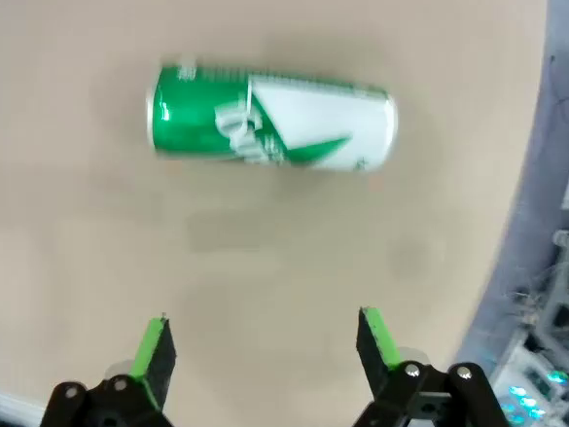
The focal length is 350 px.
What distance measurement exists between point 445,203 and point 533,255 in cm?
186.0

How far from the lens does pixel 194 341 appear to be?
0.274 m

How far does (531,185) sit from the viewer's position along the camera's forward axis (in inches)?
57.01

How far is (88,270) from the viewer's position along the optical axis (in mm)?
238

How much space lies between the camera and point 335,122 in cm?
17.5

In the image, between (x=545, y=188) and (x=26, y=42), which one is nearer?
(x=26, y=42)

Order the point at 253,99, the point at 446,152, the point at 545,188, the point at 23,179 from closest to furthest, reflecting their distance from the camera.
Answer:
1. the point at 253,99
2. the point at 23,179
3. the point at 446,152
4. the point at 545,188

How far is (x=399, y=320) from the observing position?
0.988 ft

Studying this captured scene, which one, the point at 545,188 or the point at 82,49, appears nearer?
the point at 82,49

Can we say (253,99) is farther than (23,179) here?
No

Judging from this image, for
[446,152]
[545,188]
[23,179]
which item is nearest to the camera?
[23,179]

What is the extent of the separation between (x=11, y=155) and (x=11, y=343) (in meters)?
0.193

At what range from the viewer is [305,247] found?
259 mm

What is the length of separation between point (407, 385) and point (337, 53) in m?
0.196

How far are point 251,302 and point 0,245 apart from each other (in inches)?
8.50

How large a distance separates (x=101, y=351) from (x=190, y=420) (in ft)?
0.400

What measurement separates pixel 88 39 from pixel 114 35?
0.019 m

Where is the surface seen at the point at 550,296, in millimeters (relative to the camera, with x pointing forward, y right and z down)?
(1630, 1599, 493)

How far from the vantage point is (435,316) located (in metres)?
0.309

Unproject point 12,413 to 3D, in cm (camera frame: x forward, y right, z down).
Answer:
(45.9, -54.4, 40.5)

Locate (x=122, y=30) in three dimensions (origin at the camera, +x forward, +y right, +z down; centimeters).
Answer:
(18.2, -10.1, -11.5)

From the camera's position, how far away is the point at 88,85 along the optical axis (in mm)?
191

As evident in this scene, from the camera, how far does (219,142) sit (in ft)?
0.556
